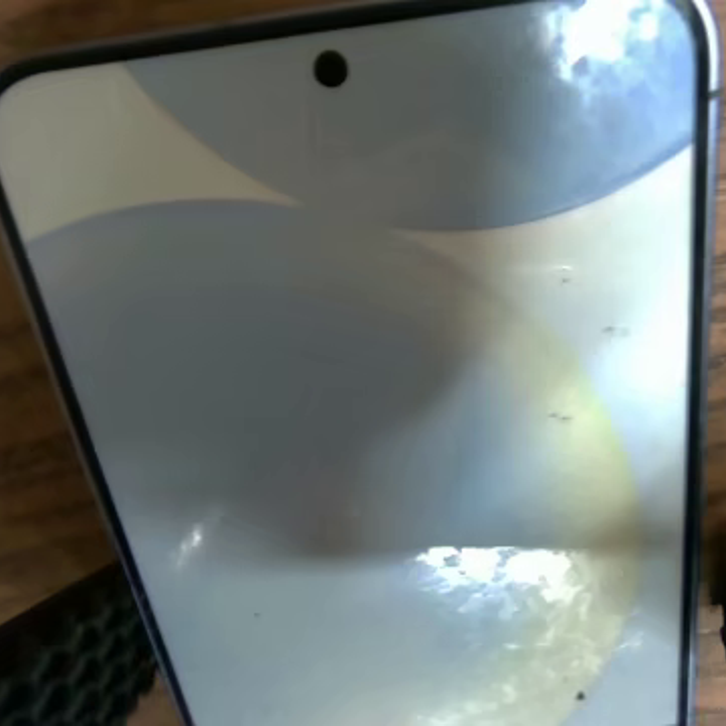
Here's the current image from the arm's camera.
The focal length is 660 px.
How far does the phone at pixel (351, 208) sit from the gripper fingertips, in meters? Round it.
0.06 meters
